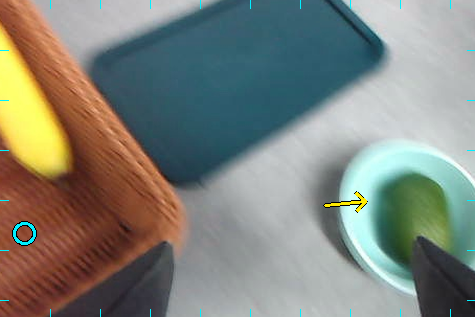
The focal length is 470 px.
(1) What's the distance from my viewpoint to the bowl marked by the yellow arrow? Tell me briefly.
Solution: Looks like 41.0 cm.
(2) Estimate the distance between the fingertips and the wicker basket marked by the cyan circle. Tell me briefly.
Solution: Estimated at 30.0 cm.
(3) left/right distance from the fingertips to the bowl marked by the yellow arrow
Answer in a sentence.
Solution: I'd say 6.0 cm to the right.
